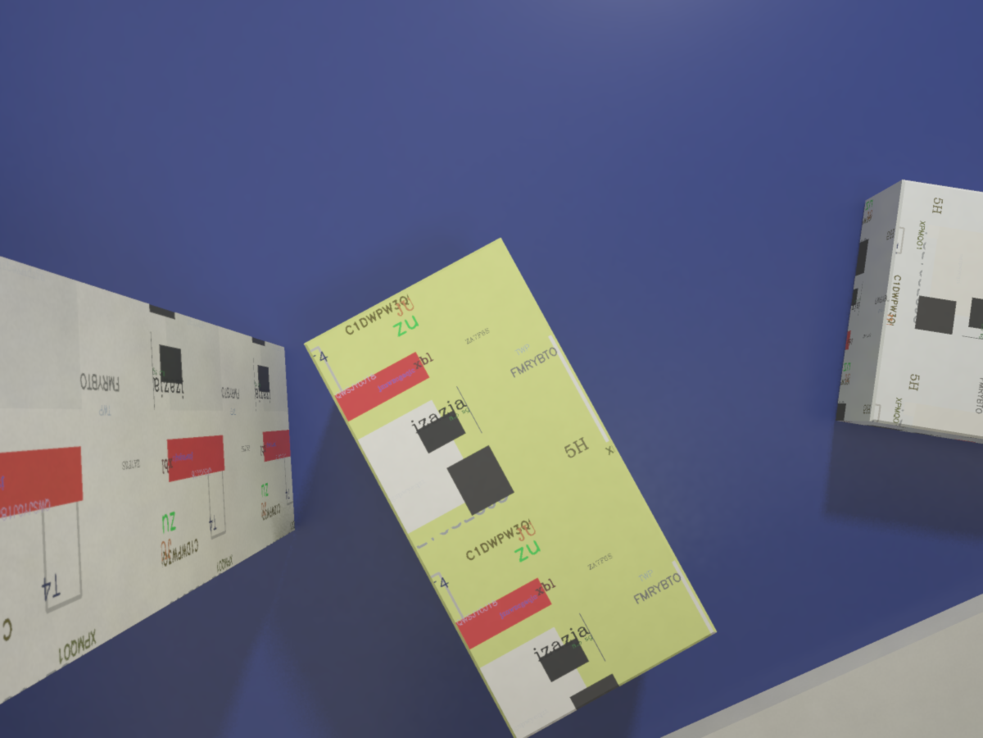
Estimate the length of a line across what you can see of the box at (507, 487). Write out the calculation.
Actual size ≈ 12.3 cm
Opposite edges: (401, 291), (616, 686)
Apparent size = sqrt((616 - 401)^2 + (686 - 291)^2) = 450 px
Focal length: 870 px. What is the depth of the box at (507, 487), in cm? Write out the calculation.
Distance = focal length * actual size / apparent size = 870 * 12.3 / 450 = 23.8 cm
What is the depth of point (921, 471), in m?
0.316
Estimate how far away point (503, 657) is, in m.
0.237
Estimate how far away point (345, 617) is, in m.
0.314
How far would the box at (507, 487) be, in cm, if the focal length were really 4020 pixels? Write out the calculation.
Distance = focal length * actual size / apparent size = 4020 * 12.3 / 450 = 109.9 cm
